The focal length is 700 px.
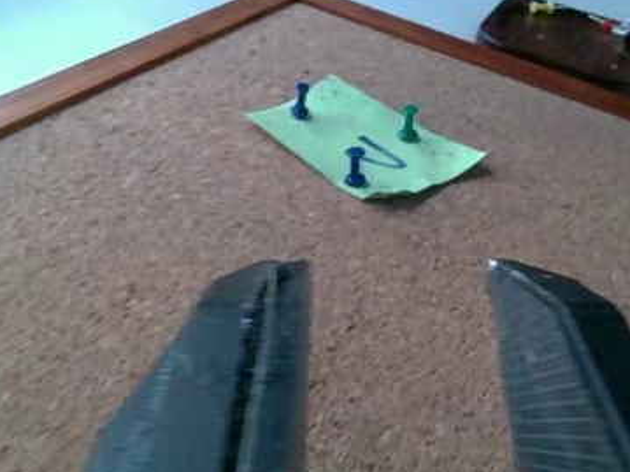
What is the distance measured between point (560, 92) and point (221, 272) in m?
0.19

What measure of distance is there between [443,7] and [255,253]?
0.894 ft

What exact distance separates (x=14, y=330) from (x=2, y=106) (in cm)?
10.6

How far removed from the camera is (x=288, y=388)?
69 mm

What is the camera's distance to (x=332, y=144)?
252 millimetres

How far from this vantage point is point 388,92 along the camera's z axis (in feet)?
0.96

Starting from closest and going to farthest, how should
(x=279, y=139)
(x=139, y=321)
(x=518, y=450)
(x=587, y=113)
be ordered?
(x=518, y=450), (x=139, y=321), (x=279, y=139), (x=587, y=113)

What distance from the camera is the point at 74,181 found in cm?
21.8

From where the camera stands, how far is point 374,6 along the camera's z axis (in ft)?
1.32

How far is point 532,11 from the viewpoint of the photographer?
384 millimetres

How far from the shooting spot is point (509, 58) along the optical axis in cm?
32.9

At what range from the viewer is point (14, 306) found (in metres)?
0.17

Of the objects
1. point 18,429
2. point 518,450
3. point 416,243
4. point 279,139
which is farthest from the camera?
point 279,139

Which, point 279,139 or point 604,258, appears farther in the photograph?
point 279,139

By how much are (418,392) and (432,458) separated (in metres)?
0.02

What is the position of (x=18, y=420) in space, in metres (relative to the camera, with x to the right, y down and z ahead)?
(-0.064, 0.040, 0.149)

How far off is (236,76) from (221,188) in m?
0.08

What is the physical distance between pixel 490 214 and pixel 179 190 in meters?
0.10

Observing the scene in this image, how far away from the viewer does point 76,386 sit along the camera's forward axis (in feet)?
0.52

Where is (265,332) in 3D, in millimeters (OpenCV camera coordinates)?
(-5, 10, 75)

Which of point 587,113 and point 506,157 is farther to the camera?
point 587,113

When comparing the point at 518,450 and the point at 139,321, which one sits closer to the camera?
the point at 518,450

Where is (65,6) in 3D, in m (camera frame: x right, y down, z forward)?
(-0.127, -0.118, 0.352)
